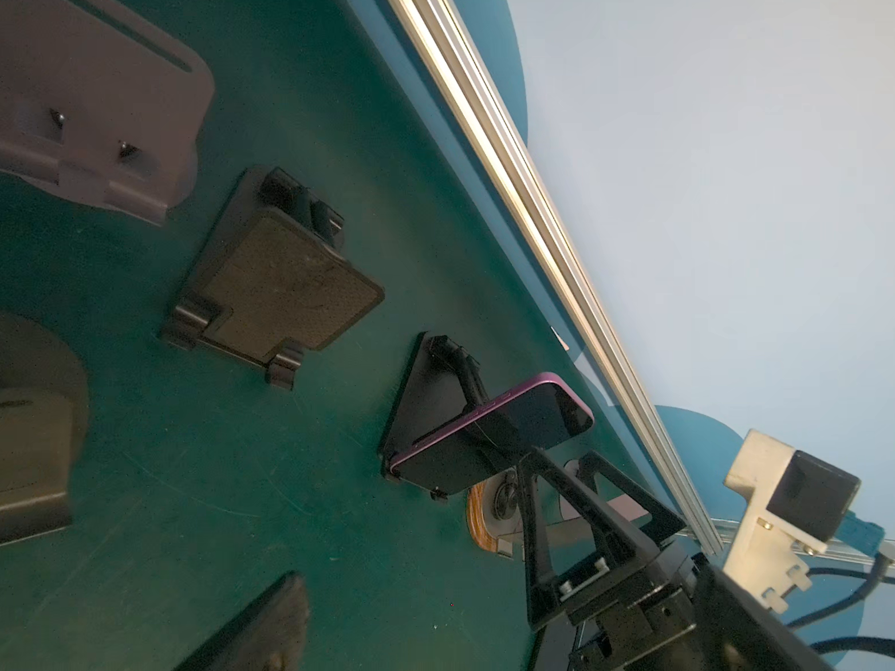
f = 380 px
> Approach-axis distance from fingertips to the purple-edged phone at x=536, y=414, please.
0.155 m
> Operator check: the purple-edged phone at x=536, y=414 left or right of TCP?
Right
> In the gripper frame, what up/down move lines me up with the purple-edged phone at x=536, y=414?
0.056 m down
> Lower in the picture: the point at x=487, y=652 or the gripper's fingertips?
The point at x=487, y=652
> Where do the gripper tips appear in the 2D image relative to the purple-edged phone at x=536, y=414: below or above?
Below
